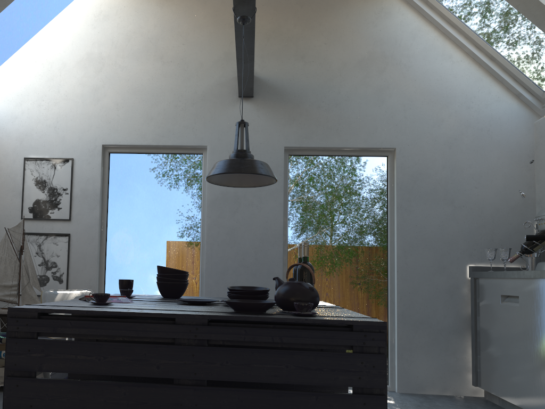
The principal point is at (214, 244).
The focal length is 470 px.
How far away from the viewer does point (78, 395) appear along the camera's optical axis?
1836 mm

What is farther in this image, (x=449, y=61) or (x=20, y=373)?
(x=449, y=61)

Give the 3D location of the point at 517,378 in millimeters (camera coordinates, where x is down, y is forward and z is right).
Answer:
(952, 3292, 2130)

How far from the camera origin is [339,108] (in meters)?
4.18

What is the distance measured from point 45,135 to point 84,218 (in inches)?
34.4

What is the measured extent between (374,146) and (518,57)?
132 centimetres

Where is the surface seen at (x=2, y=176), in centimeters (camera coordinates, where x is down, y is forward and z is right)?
(-63, 437, -199)

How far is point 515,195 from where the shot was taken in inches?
158

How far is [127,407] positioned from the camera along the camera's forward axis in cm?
182

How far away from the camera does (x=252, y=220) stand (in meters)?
4.17

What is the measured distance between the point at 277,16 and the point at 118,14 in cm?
148

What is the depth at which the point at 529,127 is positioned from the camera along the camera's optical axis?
13.3 ft

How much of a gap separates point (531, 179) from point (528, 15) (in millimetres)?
1387

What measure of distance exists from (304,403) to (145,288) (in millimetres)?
2708

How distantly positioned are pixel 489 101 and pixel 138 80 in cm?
315

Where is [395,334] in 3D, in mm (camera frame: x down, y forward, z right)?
(787, 4053, 1561)

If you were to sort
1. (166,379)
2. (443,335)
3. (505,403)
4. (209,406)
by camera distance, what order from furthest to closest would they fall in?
(443,335)
(505,403)
(166,379)
(209,406)

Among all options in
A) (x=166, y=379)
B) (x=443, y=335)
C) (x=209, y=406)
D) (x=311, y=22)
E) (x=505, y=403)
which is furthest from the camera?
(x=311, y=22)

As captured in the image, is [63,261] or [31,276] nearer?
[31,276]

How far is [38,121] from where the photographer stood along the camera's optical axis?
4377 mm

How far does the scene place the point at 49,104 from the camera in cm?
438

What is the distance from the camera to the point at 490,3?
3663mm

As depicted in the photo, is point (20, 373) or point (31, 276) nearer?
point (20, 373)
